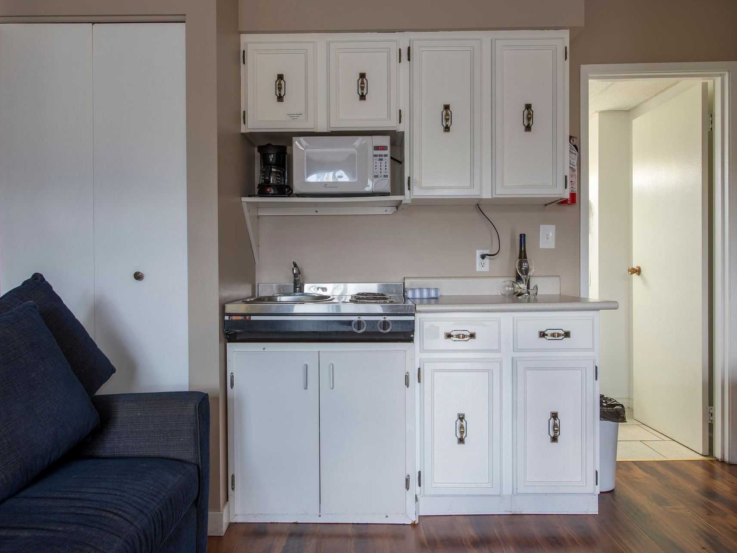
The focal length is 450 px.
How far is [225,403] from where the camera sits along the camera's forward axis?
188cm

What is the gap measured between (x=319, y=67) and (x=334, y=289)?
1100 mm

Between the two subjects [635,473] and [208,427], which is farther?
[635,473]

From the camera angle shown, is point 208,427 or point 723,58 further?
point 723,58

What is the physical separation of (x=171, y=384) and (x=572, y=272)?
2.07 metres

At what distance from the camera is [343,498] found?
1842 mm

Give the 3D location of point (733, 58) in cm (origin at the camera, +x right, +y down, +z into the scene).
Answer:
(194, -115, 242)

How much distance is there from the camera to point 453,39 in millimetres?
2108

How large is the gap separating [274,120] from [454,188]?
91 centimetres

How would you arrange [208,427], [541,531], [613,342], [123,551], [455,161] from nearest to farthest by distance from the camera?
[123,551]
[208,427]
[541,531]
[455,161]
[613,342]

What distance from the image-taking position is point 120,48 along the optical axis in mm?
1821

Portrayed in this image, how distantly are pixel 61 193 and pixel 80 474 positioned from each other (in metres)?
1.20

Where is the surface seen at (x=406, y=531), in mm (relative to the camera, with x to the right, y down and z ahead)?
(154, 1023, 1805)

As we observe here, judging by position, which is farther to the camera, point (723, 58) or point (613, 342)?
point (613, 342)

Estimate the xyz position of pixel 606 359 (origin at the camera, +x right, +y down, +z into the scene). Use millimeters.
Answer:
(1874, 652, 3561)

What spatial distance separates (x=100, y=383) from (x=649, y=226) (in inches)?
129

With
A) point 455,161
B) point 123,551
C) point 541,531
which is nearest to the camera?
point 123,551

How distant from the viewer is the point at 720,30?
7.93 feet

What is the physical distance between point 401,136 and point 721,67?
1765 millimetres

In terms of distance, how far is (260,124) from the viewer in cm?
212

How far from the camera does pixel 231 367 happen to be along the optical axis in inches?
73.0

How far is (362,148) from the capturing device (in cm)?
211

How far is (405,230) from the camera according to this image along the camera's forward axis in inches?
97.1
